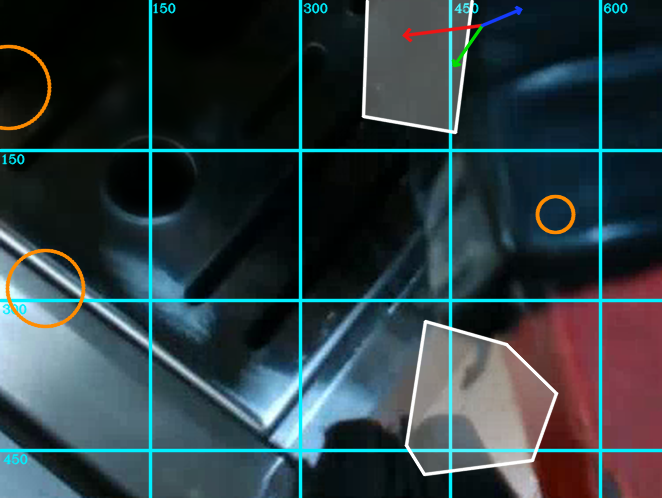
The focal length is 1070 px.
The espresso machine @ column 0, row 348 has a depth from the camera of 21.6 cm.
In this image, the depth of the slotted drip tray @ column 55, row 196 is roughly 22.6 cm.
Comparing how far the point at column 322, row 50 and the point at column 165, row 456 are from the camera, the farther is the point at column 322, row 50.
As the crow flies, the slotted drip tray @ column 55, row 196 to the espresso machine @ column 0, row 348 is 3.3 cm.
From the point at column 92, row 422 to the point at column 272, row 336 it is 3.9 cm.
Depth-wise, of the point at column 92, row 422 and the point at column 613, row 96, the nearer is the point at column 613, row 96.
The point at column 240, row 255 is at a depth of 22.5 cm.
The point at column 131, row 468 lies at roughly 20.8 cm from the camera.
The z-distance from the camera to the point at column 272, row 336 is 21.9 cm.
